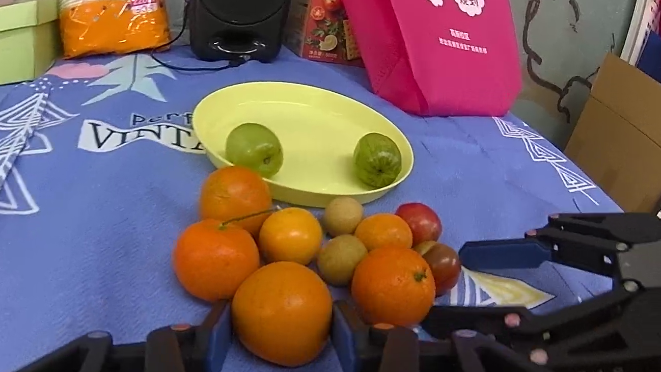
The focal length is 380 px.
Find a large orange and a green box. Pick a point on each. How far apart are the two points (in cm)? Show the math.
Large orange: at (282, 305), depth ≈ 13.5 cm
Green box: at (10, 43), depth ≈ 32.7 cm
Difference in the image plane ≈ 39.2 cm
Depth difference = 32.7 − 13.5 = 19.2 cm
Distance = √(difference in the image plane² + depth difference²) = √(39.2² + 19.2²) = 43.6 cm
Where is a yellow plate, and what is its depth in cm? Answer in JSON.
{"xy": [319, 126], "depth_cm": 35.9}
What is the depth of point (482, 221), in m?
0.279
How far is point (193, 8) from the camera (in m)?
0.427
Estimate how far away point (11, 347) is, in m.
0.142
